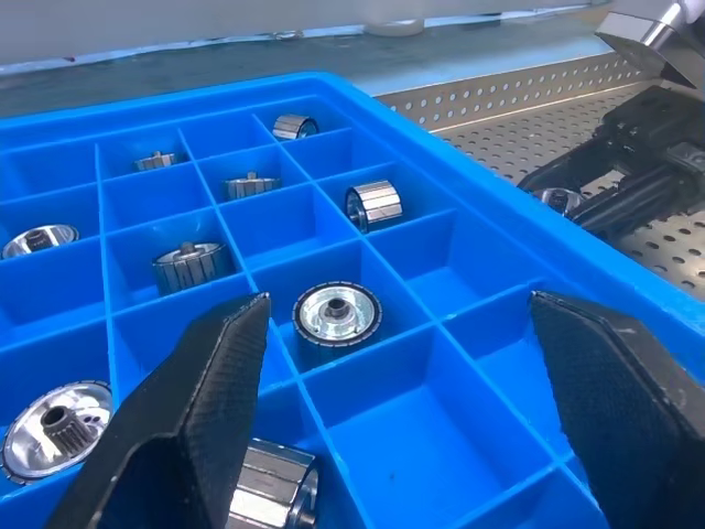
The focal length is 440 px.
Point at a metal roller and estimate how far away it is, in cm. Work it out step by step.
Pixel: (199, 263)
Opposite edges: (154, 275), (228, 252)
Size in the image = √((228 − 154)² + (275 − 252)²) = 77 px
Actual size ≈ 3.5 cm
Depth = focal length × actual size ÷ size in the image = 440 × 3.5 ÷ 77 = 20.0 cm
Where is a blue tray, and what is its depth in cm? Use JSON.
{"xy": [432, 424], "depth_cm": 16.3}
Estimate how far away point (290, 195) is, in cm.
23.1
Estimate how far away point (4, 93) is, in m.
0.464
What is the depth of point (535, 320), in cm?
9.9
